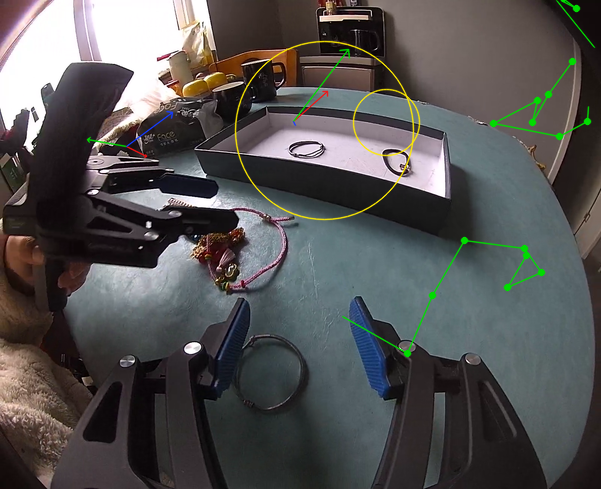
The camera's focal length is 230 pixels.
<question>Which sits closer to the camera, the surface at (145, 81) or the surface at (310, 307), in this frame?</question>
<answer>surface at (310, 307)</answer>
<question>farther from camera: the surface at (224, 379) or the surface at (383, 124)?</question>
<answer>surface at (383, 124)</answer>
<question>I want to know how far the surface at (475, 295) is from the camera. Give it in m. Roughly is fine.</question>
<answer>0.14</answer>
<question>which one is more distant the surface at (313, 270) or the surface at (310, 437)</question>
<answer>surface at (313, 270)</answer>
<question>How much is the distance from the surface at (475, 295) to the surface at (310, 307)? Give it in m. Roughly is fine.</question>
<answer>0.13</answer>
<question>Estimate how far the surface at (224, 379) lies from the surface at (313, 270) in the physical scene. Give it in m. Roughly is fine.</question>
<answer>0.11</answer>
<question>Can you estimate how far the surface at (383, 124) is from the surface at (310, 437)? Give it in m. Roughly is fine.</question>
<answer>0.35</answer>
